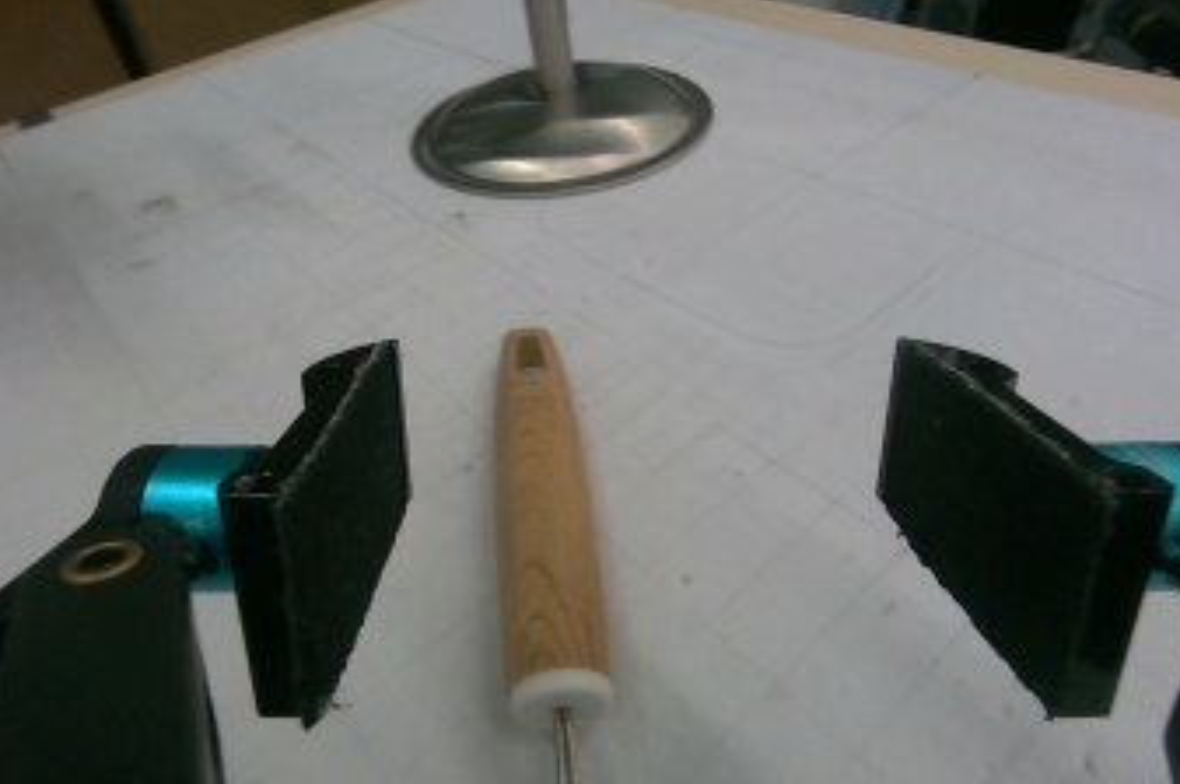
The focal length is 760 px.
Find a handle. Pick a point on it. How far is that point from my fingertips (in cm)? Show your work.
Where the fingertips would meet: at (626, 407), depth ~ 11.2 cm
Handle: at (554, 624), depth ~ 15.1 cm
Forward = object depth - fingertip depth = 15.1 - 11.2 = 3.9 cm
Right of the fingertips ~ -1.1 cm
Down from the fingertips ~ 4.5 cm
Straight-line distance = sqrt(forward**2 + right**2 + down**2) = sqrt(3.9**2 + (-1.1)**2 + 4.5**2) = 6.1 cm
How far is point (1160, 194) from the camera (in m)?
0.27
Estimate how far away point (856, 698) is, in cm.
15.3
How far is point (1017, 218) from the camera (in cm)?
27.2
